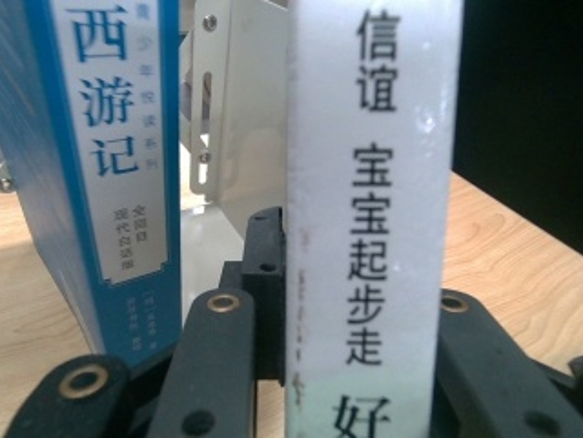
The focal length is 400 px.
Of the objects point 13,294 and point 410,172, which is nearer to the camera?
point 410,172

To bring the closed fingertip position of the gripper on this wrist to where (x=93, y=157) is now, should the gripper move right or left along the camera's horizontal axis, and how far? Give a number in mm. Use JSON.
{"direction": "left", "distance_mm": 49}

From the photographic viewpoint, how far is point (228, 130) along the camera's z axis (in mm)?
293

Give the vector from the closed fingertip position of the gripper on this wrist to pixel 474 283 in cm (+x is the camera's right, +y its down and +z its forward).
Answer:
(14.3, 4.5, 21.2)

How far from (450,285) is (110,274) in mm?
274

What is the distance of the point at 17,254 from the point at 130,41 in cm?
24.9

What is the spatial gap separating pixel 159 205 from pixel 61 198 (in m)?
0.025

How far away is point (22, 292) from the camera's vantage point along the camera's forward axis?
0.787 feet

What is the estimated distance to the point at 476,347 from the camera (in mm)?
65

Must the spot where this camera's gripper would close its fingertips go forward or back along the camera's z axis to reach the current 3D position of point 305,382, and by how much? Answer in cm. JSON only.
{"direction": "back", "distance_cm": 5.6}

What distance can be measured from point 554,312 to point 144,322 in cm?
31.7

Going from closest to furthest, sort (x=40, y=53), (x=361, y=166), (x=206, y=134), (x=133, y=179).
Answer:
1. (x=361, y=166)
2. (x=40, y=53)
3. (x=133, y=179)
4. (x=206, y=134)

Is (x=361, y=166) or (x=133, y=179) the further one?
(x=133, y=179)

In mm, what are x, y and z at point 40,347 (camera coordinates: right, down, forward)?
(-142, 73, 215)

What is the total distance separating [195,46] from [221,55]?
1.8 centimetres

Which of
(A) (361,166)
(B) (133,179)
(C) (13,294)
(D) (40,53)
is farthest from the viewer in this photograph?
(C) (13,294)

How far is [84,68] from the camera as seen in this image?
0.076m

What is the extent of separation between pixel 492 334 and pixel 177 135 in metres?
0.080

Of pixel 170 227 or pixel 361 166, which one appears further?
pixel 170 227

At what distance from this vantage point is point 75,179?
0.089 meters

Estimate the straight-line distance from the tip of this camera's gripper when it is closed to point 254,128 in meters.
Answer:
0.166

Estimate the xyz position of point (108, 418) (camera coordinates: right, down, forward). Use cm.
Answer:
(-2.4, 2.7, 5.1)

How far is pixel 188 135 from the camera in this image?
0.298m

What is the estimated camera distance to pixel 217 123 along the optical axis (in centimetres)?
29.7

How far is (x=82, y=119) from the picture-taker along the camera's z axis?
8.2 centimetres

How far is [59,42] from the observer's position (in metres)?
0.072

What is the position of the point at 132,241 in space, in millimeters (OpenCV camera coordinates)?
(-45, 6, 108)
